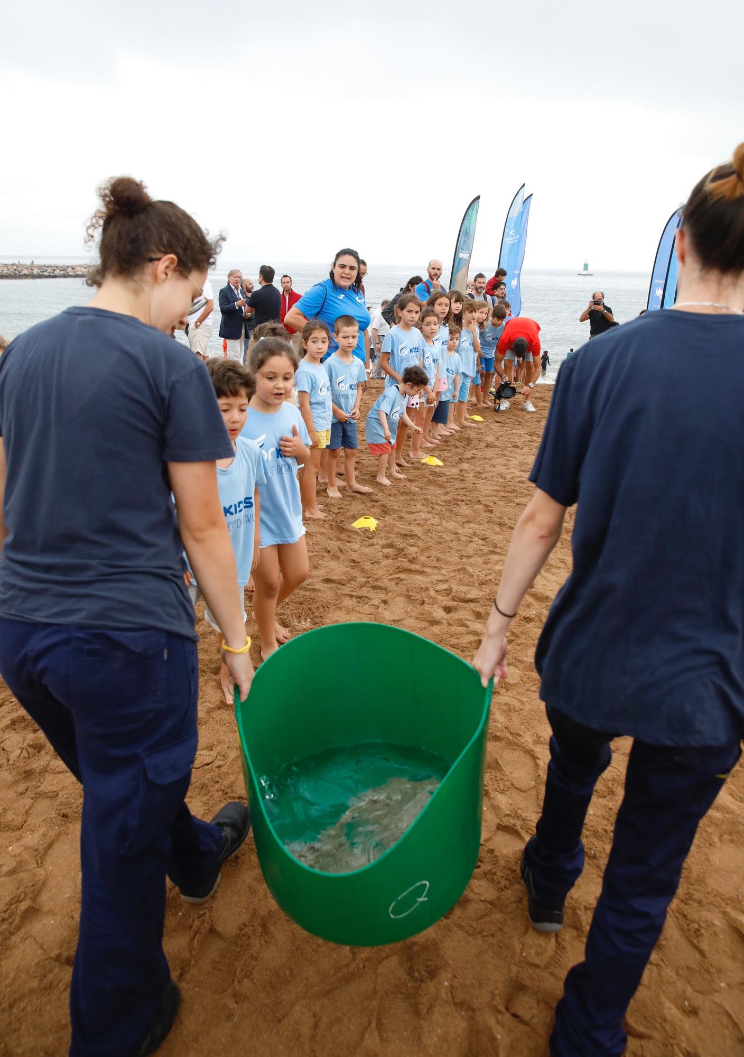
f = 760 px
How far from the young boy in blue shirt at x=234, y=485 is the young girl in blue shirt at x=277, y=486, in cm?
28.3 cm
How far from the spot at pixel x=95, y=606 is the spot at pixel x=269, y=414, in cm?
140.8 cm
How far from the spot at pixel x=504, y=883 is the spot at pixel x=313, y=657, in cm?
70.2 cm
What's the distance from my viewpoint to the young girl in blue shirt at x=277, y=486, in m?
2.412 m
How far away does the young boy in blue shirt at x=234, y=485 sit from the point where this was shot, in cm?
214.2 cm
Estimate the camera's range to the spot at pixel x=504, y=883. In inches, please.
70.6 in
